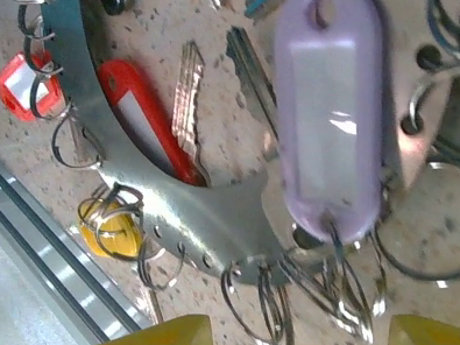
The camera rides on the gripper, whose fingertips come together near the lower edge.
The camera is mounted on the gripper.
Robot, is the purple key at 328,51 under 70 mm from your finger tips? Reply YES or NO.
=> YES.
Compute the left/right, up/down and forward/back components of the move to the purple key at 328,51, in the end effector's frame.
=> Right by 5 mm / up by 55 mm / forward by 12 mm.
